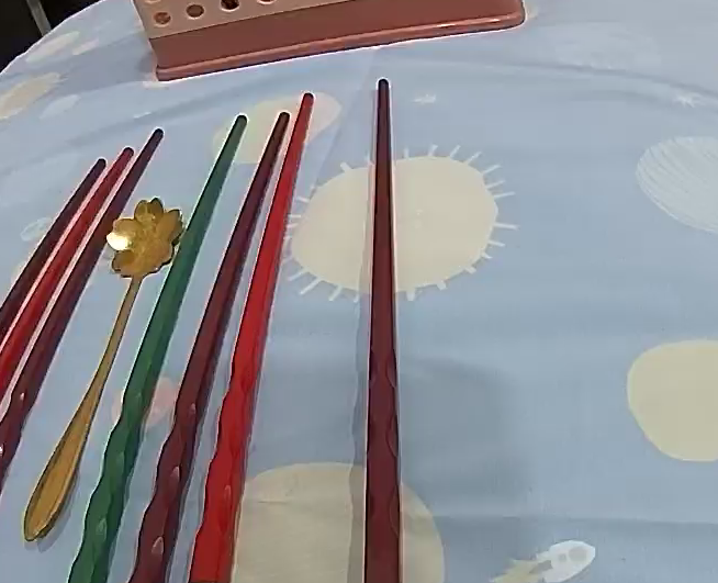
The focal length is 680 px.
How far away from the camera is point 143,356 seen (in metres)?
0.18

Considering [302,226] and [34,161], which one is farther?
[34,161]

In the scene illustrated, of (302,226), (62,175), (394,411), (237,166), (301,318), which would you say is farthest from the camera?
(62,175)

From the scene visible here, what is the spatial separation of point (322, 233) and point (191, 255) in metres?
0.04

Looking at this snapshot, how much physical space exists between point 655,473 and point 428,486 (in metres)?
0.05

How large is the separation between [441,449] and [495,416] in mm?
14

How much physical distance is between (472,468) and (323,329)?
58 mm

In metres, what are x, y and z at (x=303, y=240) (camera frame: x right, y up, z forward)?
(-0.017, 0.016, 0.206)

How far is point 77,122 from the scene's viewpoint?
0.33 meters

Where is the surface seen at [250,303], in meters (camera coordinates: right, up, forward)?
(-0.030, -0.003, 0.186)

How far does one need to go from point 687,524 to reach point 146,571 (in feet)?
0.38

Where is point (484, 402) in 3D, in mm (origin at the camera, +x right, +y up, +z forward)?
(28, -25, 150)

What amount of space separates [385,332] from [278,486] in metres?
0.05

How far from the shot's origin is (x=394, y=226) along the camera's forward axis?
0.20 m

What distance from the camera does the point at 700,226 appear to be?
17.6cm

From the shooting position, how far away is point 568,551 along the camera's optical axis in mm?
120

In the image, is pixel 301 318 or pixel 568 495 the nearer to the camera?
pixel 568 495

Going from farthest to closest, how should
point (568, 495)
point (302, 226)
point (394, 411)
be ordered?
1. point (302, 226)
2. point (394, 411)
3. point (568, 495)

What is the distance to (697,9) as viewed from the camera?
0.29 metres

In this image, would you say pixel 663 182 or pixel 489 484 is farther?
pixel 663 182

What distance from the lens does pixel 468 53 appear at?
0.28 m

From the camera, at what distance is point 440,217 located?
199mm

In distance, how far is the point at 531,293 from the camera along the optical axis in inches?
6.73
